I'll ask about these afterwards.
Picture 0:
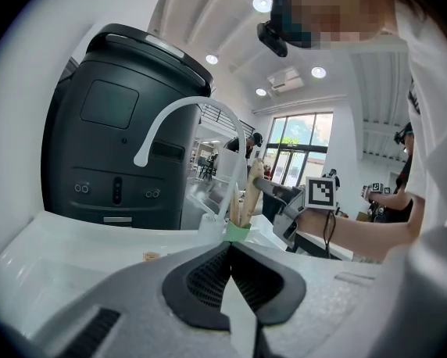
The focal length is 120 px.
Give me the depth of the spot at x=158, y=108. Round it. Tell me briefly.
33 cm or so.
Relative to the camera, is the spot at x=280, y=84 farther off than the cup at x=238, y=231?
yes
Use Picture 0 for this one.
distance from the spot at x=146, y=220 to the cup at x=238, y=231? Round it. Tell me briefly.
That's roughly 34 cm.
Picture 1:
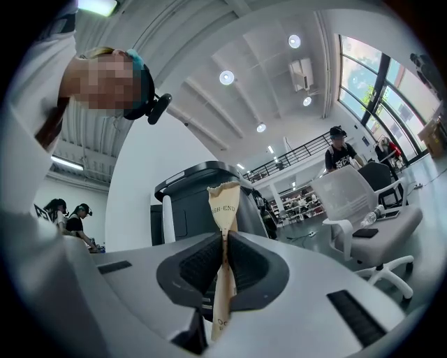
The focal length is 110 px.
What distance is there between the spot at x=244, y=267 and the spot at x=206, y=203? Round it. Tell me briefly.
That's roughly 38 cm.
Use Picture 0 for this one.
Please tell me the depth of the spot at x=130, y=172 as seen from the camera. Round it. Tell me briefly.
Approximately 32 cm.
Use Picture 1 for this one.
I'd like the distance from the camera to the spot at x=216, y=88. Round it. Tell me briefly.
It's roughly 345 cm from the lens.
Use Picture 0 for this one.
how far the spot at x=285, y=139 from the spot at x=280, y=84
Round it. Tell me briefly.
Somewhere around 244 cm.
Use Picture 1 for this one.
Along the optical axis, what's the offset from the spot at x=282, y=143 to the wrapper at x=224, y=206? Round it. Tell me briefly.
Close to -500 cm.
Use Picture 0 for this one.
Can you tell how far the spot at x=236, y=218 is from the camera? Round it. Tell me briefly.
It's roughly 30 cm from the lens.
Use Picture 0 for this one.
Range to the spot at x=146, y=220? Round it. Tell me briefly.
About 39 cm.
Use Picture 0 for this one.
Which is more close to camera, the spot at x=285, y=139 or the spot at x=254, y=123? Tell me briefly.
the spot at x=285, y=139
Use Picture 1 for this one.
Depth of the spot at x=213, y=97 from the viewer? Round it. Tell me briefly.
Roughly 379 cm from the viewpoint.
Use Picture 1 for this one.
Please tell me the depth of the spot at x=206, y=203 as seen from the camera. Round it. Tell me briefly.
About 45 cm.
